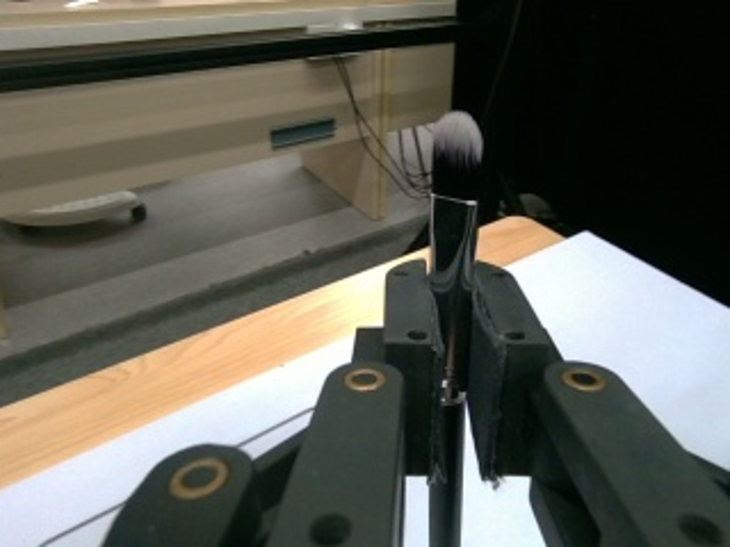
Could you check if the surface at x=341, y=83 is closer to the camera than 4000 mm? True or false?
true
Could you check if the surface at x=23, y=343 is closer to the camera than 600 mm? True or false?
false
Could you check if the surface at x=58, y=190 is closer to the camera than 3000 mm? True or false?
true
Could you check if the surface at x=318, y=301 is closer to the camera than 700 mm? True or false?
true
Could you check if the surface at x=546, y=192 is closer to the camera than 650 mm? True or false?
false
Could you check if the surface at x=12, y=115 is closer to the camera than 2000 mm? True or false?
true
